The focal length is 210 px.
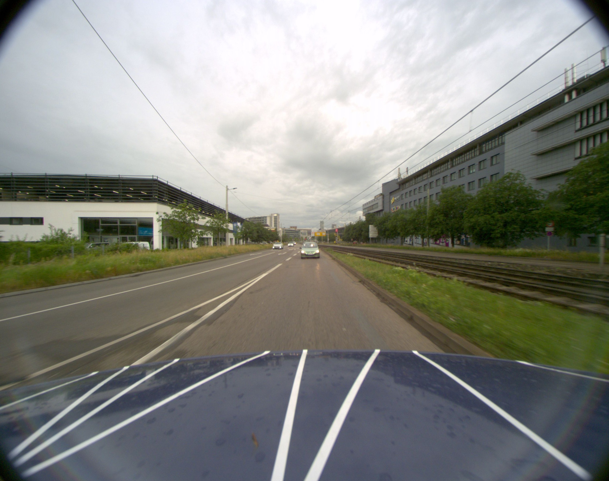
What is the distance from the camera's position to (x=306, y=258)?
20.4 meters

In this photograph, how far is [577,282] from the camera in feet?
26.5

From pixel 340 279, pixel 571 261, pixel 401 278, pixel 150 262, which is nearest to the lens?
pixel 401 278

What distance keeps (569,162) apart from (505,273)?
32265 mm

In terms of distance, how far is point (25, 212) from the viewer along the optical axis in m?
34.4

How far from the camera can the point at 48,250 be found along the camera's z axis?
14.9 metres

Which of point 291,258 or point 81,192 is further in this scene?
point 81,192

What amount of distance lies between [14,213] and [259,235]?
4279cm

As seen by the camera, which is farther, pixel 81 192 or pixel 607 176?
pixel 81 192

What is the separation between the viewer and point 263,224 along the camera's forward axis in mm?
63132

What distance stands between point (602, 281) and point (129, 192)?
59032 mm

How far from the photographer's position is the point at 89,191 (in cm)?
4222

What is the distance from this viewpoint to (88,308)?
6.23 m

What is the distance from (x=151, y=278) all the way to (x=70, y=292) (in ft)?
10.0

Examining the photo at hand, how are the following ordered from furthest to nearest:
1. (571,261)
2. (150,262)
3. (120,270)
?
(571,261), (150,262), (120,270)

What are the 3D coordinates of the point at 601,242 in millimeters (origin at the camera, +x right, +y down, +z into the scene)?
(11190, -2, 8089)

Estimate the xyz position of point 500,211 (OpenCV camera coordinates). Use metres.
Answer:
(22.94, -3.72, 25.21)

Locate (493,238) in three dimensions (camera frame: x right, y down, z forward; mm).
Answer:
(22920, -524, 26076)

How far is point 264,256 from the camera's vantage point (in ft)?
79.2

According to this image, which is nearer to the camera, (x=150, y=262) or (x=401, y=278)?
(x=401, y=278)

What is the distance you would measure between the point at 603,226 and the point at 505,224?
8.55 metres

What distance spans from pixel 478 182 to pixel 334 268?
157ft

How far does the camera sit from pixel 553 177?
29600 mm
